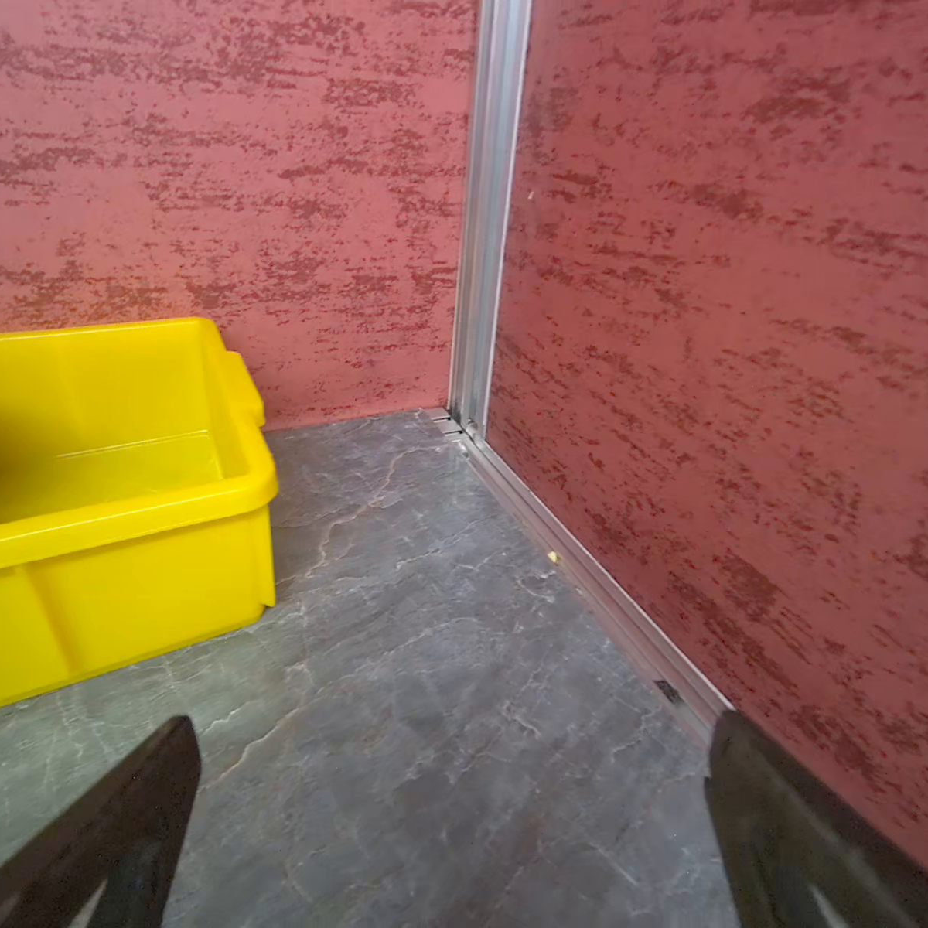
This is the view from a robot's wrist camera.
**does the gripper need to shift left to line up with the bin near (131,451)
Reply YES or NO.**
YES.

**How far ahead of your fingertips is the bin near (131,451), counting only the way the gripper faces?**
Estimated 31.0 centimetres.

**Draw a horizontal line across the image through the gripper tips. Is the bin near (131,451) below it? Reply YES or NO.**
NO.

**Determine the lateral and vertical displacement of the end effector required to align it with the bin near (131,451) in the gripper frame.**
Shift 25.5 centimetres to the left and 9.6 centimetres down.

